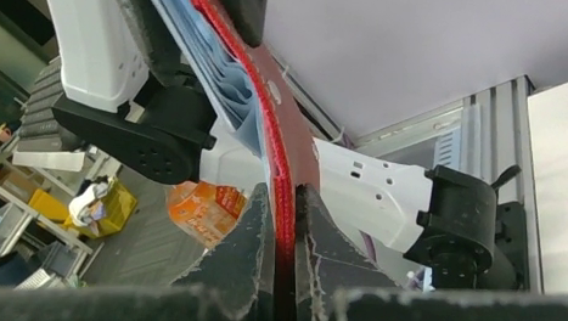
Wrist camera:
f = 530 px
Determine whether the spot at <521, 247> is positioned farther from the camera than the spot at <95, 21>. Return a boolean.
true
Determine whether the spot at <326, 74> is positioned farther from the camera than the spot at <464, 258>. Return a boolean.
true
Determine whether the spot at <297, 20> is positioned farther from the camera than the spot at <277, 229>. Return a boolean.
true
